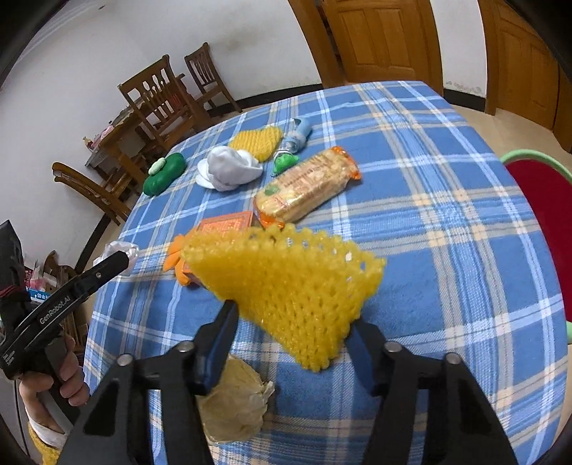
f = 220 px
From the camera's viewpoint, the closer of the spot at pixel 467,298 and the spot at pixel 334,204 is the spot at pixel 467,298.
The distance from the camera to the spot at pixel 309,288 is 90 mm.
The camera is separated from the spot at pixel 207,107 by 2115 mm.
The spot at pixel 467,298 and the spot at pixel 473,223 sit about 60 mm from each other.
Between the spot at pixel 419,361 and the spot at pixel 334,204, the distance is 136 mm.
